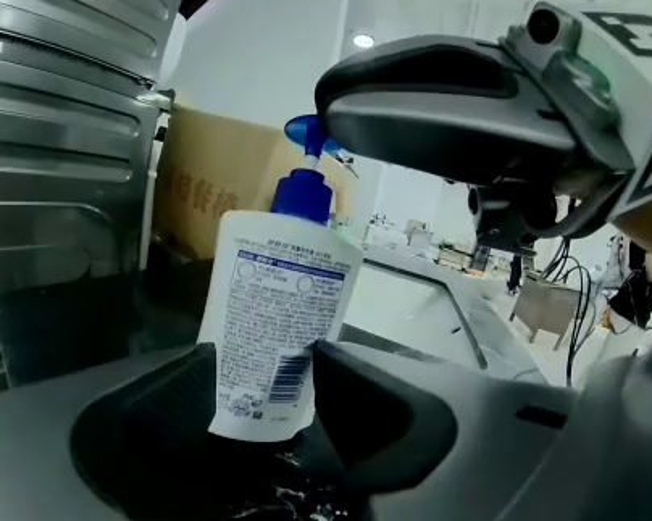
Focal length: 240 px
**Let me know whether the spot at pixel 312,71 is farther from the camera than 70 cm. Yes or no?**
yes

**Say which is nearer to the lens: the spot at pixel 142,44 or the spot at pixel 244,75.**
spot at pixel 142,44

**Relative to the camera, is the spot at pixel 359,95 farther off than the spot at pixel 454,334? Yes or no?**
no

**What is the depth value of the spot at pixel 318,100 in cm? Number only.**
9.4

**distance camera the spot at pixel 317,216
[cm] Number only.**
10.0

